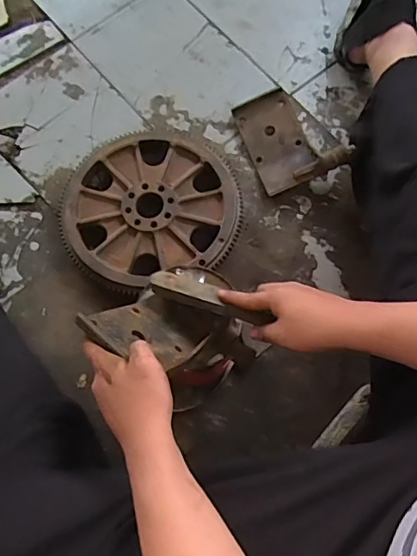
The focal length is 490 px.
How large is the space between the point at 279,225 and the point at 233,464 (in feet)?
1.63

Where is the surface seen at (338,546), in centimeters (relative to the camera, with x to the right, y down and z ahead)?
(10.9, 22.5, 40.2)

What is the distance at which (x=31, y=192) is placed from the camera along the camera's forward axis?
90.5cm

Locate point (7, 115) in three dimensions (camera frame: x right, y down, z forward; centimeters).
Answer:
(-38.3, -30.8, 94.8)

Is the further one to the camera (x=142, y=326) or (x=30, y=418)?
(x=142, y=326)

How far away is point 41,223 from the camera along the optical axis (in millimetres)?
888

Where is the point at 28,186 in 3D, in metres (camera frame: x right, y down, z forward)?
(-0.330, -0.168, 0.909)

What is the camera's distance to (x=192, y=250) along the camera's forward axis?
0.84 meters

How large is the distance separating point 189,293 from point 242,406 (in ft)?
0.85

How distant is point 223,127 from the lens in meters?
0.95

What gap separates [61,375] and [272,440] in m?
0.36

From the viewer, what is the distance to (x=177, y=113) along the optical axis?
960mm

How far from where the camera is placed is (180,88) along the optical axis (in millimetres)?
973

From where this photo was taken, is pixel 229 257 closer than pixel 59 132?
Yes

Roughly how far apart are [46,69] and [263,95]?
423 millimetres

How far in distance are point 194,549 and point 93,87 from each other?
0.86 metres

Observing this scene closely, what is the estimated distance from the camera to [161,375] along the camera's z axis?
0.48m

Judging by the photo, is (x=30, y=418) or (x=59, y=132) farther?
(x=59, y=132)

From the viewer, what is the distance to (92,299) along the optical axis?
33.41 inches

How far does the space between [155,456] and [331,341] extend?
0.22 meters

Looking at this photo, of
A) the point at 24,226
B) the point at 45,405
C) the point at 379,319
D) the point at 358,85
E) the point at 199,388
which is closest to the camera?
the point at 379,319

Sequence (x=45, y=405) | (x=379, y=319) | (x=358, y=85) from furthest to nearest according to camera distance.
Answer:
(x=358, y=85) > (x=45, y=405) > (x=379, y=319)

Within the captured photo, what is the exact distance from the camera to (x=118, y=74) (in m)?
0.97
